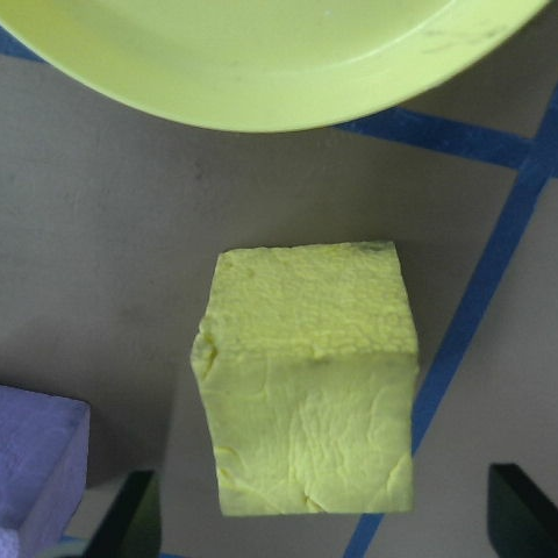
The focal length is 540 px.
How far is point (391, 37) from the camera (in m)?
0.14
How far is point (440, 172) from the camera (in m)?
0.17
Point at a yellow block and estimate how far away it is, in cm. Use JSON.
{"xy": [306, 377], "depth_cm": 13.6}
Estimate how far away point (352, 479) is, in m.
0.15
